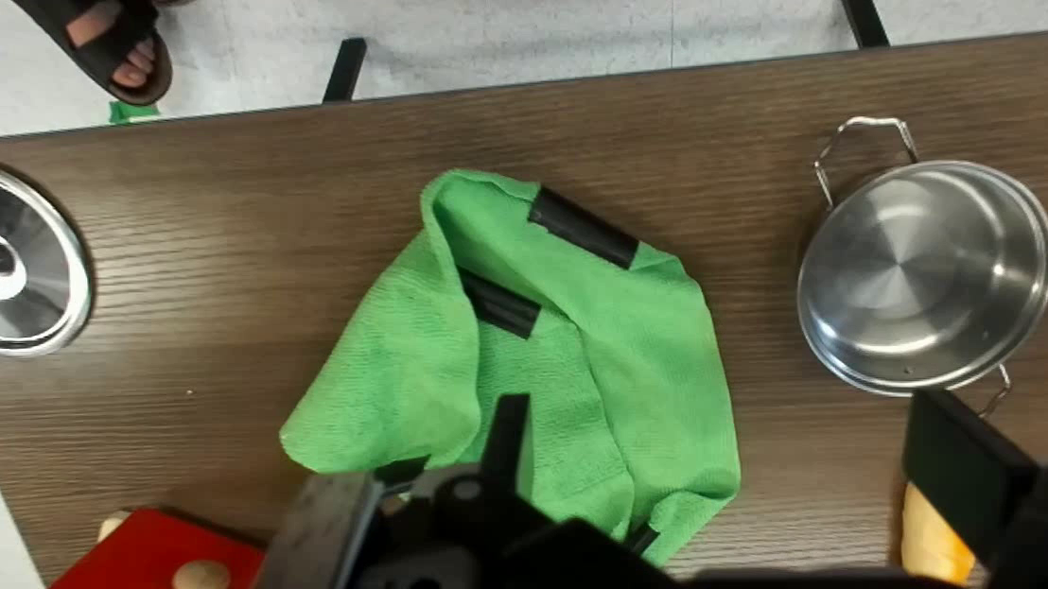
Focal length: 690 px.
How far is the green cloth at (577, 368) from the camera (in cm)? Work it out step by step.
True size ≈ 18.2 cm
Opposite edges: (358, 308), (730, 410)
Size in the image = √((730 - 358)² + (410 - 308)²) = 386 px
Distance from the camera = focal length × true size / size in the image = 690 × 18.2 / 386 = 32.5 cm
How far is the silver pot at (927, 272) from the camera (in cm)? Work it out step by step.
True size ≈ 10.1 cm
Opposite edges: (901, 396), (946, 161)
Size in the image = √((946 - 901)² + (396 - 161)²) = 239 px
Distance from the camera = focal length × true size / size in the image = 690 × 10.1 / 239 = 29.2 cm
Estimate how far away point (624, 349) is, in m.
0.32
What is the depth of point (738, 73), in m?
0.28
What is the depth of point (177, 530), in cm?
37.3
